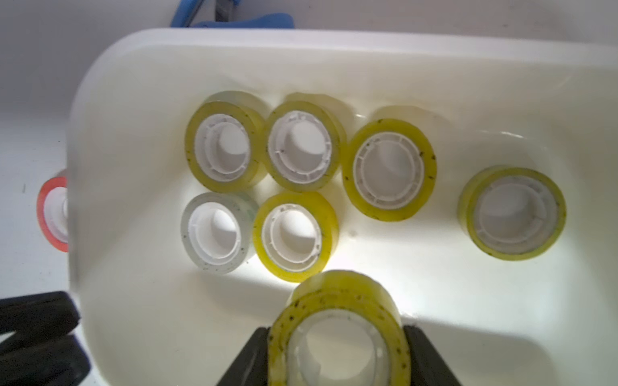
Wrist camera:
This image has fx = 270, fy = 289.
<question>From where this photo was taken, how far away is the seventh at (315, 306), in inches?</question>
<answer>3 in</answer>
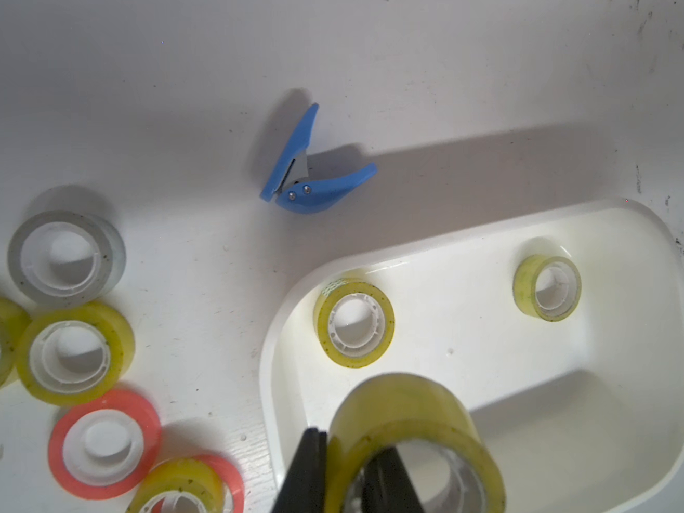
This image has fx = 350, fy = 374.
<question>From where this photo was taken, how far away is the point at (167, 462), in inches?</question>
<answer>8 in</answer>
